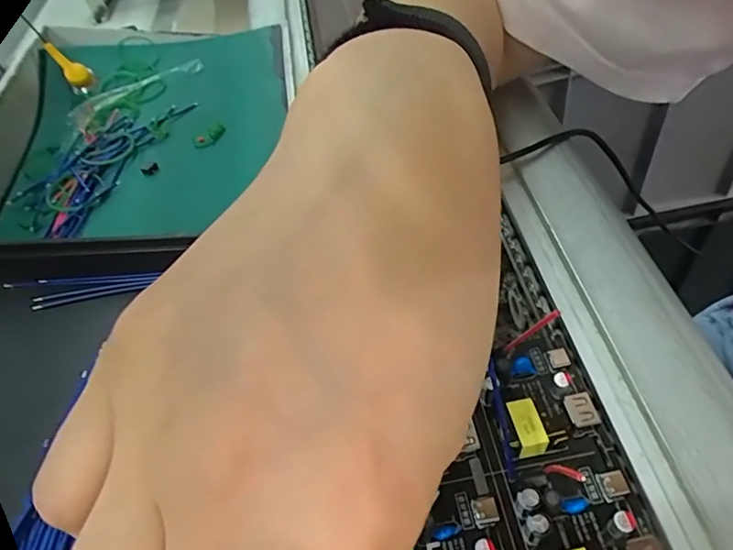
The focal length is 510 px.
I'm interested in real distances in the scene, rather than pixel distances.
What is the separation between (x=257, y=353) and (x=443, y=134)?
2.61 inches

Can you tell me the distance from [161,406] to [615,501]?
0.530 ft

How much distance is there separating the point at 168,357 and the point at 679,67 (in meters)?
0.31

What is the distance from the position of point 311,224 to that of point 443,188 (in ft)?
0.10

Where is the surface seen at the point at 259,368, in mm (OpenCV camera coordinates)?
(-18, 16, 88)

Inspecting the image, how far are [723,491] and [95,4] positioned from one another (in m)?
0.90

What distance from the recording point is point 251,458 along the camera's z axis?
0.08 metres

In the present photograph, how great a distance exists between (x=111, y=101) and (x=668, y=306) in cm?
37.0

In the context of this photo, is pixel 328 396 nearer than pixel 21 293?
Yes

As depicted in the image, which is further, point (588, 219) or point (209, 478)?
point (588, 219)

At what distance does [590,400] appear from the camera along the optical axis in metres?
0.20

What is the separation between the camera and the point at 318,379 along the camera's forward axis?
8.7cm

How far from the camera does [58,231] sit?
297 mm

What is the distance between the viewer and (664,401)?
0.19 m

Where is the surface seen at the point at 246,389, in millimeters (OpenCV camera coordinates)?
(-21, 19, 87)

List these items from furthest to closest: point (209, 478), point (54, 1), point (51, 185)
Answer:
1. point (54, 1)
2. point (51, 185)
3. point (209, 478)

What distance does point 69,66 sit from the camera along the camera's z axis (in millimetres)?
382

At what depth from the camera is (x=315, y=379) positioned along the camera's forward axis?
0.09 metres

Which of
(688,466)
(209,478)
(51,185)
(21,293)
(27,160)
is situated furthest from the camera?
(27,160)

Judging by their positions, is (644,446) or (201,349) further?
(644,446)

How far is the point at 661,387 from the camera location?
19.0 centimetres

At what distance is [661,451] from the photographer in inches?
7.16

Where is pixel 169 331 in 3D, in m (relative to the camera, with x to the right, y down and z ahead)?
(-0.037, 0.011, 0.097)
